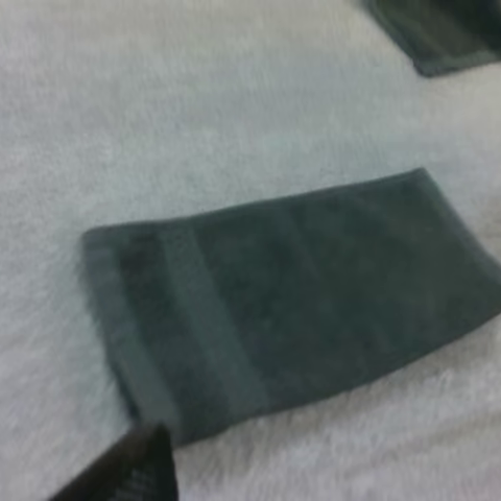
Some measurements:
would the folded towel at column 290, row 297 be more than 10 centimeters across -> Yes
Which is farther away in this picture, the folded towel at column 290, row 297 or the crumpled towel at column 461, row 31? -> The crumpled towel
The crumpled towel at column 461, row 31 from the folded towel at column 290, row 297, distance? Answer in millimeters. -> 315 millimeters
